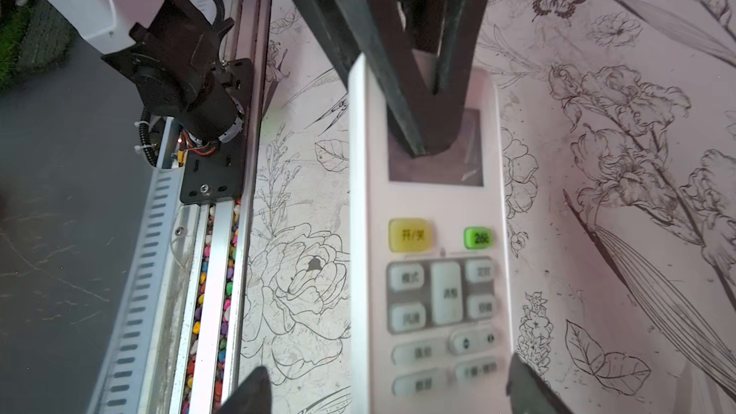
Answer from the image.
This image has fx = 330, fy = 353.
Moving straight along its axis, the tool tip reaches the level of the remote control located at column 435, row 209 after 3.0 centimeters.
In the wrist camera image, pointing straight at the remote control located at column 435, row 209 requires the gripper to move up.
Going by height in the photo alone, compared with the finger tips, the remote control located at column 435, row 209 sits higher.
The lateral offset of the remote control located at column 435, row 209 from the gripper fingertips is 1.6 centimeters right.
